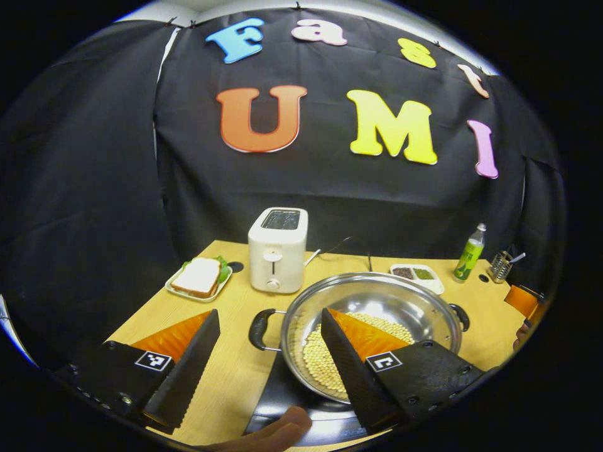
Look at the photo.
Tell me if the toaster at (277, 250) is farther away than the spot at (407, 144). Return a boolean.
False
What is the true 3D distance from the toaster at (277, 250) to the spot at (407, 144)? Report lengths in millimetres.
616 mm.
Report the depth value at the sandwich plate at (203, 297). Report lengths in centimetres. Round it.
35 cm.
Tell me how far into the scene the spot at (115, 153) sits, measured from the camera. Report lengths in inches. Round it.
15 in.
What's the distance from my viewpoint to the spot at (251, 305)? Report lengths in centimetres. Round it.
38 cm.
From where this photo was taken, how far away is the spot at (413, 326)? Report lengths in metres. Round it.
0.28 m.
